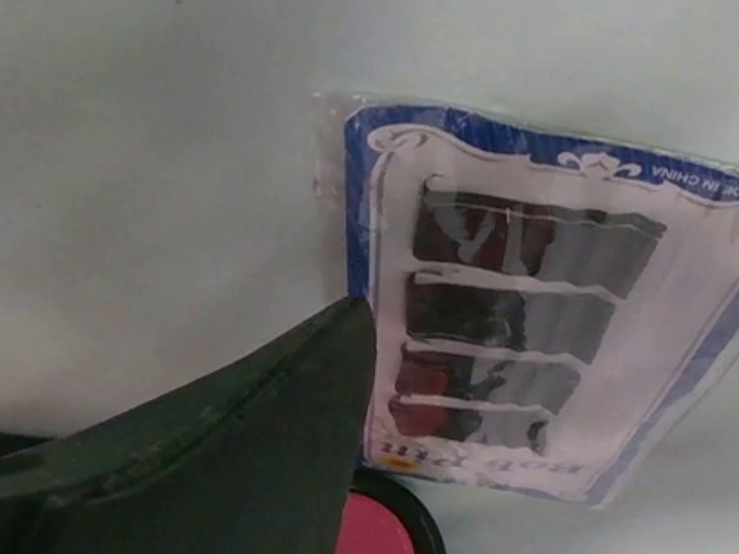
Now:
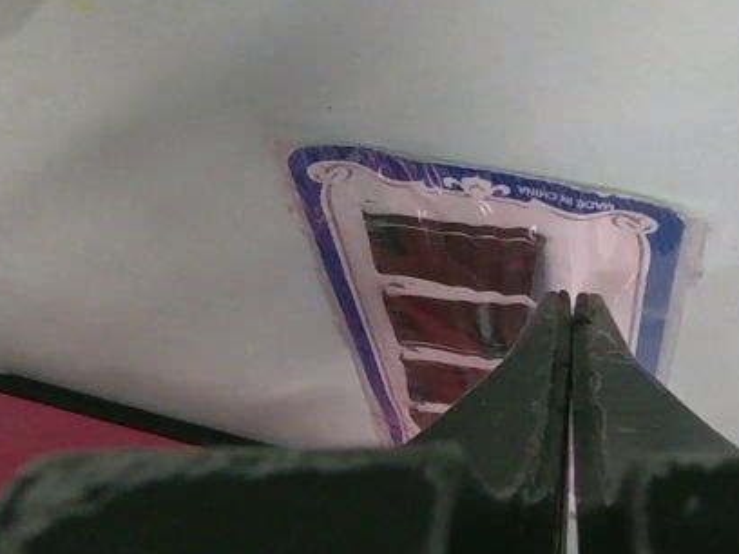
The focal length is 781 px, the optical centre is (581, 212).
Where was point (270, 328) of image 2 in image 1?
[196, 321]
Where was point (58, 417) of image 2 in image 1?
out of view
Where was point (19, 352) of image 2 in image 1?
out of view
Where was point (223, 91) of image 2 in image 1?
out of view
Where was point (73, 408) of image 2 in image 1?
out of view
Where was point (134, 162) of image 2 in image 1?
out of view
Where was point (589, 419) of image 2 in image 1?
on the gripper
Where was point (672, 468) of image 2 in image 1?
on the gripper
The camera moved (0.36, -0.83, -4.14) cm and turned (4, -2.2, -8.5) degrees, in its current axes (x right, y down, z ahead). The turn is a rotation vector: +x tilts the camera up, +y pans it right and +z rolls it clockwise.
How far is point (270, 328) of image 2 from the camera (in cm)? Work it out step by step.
Same point in image 1: (196, 321)
Lens distortion: small
Without the rotation = (196, 321) rotated by (-4, 2.2, 8.5) degrees = (213, 319)
Parallax in x = 213 - 270 = -57 px
Pixels from centre = 213 - 581 = -368 px
Depth = (focal length * move right - pixels from centre * move ahead) / parallax = (781 * 0.36 - (-368) * (-4.14)) / (-57) = (281.16 - 1523.52) / (-57) = -1242.36 / (-57) = 21.8 cm
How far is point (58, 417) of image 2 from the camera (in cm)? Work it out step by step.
Same point in image 1: out of view, so can't triangulate
Depth ~ 27.3 cm
